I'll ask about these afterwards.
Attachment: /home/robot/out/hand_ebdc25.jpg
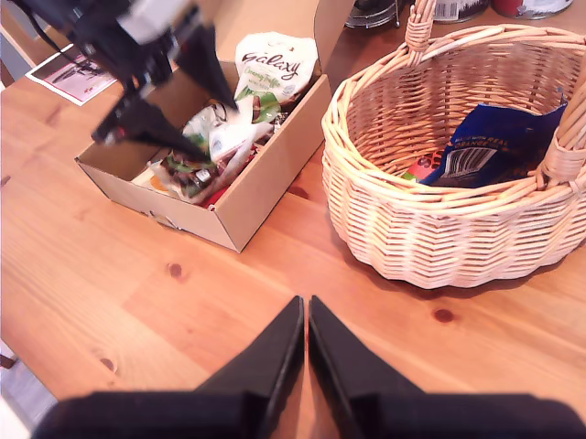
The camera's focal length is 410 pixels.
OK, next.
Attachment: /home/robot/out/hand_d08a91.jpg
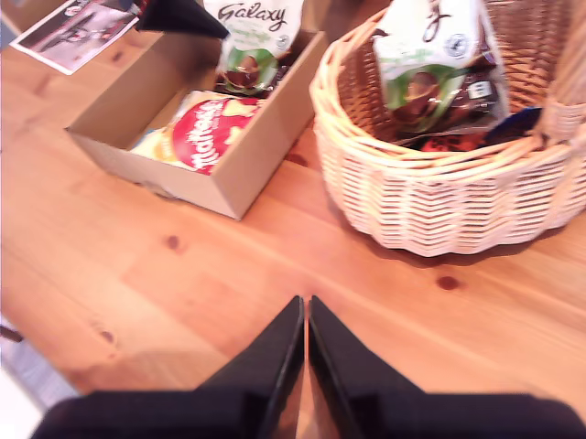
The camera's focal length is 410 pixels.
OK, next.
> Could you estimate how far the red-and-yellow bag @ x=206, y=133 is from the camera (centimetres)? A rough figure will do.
41 cm
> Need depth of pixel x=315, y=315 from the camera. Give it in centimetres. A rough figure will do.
11 cm
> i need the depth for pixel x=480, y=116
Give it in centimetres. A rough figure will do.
28 cm
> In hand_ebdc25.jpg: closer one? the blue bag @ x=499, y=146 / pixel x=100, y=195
the blue bag @ x=499, y=146
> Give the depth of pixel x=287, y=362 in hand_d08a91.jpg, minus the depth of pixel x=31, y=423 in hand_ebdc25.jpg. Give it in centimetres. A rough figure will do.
-25 cm
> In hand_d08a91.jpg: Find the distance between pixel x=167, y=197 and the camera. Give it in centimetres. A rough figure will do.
42 cm
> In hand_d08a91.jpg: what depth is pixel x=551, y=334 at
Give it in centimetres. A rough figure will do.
27 cm
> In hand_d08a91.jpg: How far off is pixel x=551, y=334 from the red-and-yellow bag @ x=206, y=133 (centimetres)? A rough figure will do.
34 cm
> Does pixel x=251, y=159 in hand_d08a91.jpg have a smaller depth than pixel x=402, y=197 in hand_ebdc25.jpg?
nope
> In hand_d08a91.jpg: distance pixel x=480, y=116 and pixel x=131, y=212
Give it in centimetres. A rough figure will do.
34 cm
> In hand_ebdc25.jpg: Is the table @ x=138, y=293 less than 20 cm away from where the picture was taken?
nope
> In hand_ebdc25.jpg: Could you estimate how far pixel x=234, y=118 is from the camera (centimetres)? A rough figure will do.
43 cm
